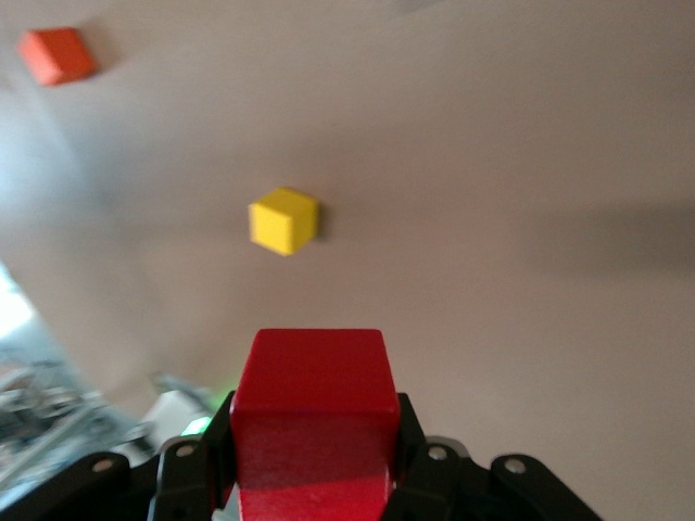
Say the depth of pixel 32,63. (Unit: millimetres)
Approximately 518 mm
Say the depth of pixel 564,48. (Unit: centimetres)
Approximately 27.7 cm
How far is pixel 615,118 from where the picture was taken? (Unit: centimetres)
Approximately 28.3 cm
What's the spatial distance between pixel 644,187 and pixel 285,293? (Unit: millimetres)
Approximately 417 mm
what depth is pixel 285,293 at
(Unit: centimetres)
Approximately 57.2 cm
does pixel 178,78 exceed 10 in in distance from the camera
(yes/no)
Yes
